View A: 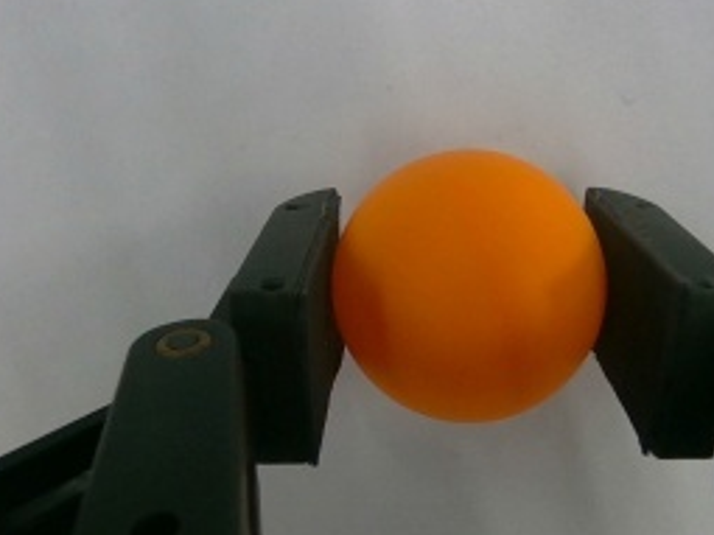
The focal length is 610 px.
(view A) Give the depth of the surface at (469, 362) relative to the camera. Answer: 8 cm
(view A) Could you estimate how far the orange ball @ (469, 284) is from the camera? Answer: 8 cm
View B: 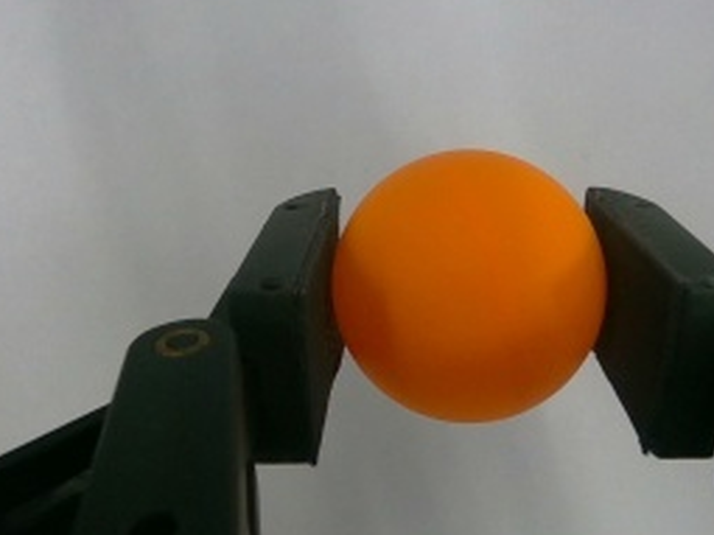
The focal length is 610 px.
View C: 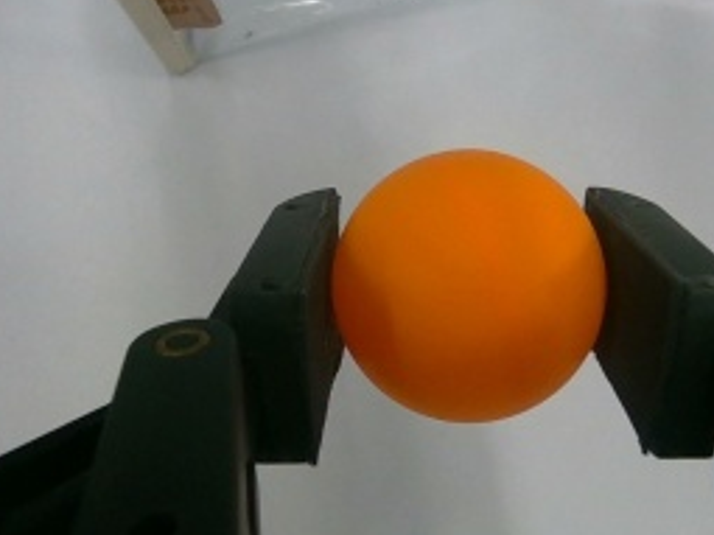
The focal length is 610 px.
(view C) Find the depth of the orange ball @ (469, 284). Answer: 9 cm
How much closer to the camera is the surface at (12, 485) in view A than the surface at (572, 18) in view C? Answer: 16 cm
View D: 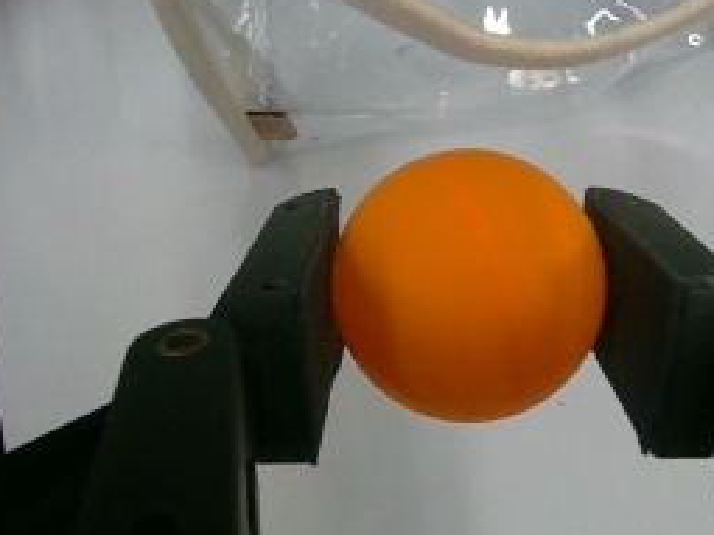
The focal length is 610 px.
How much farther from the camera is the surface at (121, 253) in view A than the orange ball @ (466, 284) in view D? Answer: 3 cm
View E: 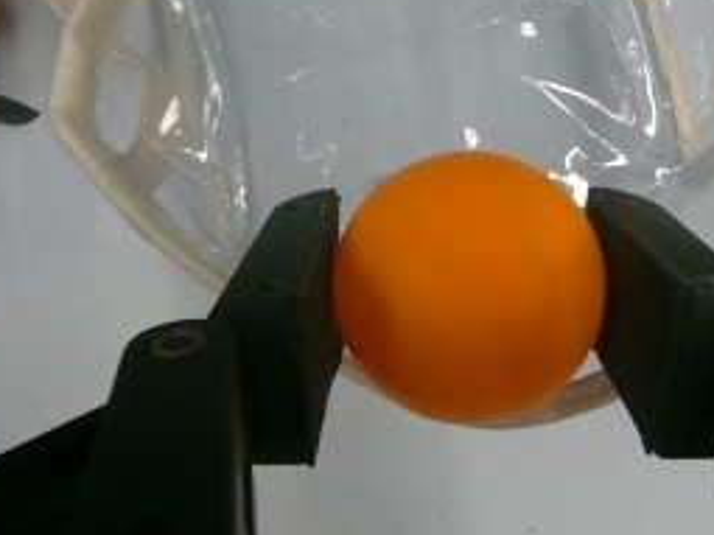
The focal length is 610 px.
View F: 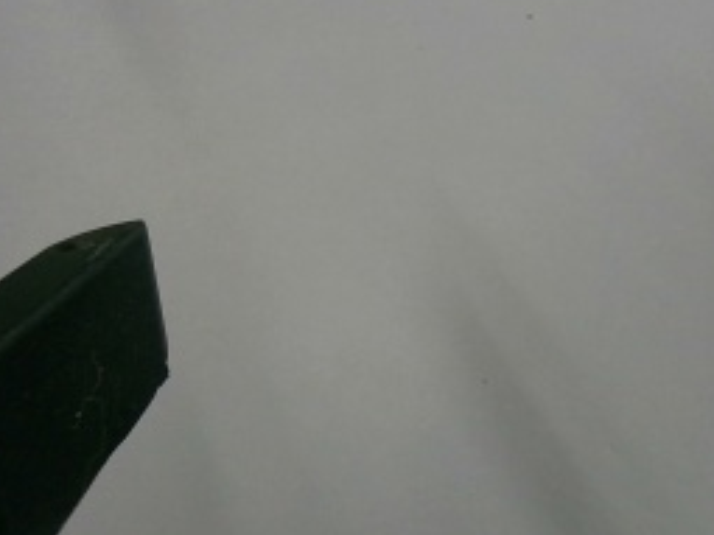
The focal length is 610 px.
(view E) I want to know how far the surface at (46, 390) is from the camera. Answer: 34 cm
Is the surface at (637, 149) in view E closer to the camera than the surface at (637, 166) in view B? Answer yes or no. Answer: no
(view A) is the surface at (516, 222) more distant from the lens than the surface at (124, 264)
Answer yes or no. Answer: no
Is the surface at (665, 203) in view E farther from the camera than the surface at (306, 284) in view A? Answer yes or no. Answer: yes
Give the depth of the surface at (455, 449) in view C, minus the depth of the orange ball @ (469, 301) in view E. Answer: 14 cm
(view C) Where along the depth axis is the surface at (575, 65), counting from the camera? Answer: 22 cm
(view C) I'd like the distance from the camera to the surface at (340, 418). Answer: 24 cm
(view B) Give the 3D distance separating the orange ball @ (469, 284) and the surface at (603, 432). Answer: 10 cm
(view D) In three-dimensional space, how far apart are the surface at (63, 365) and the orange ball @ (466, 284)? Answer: 31 cm
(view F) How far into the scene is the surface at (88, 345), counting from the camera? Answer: 8 cm
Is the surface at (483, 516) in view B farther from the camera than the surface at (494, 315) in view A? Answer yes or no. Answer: yes
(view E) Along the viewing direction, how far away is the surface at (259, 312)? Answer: 8 cm
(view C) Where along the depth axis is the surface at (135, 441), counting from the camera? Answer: 6 cm
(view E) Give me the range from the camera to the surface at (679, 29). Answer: 29 cm
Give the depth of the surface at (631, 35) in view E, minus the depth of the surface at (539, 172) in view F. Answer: 9 cm
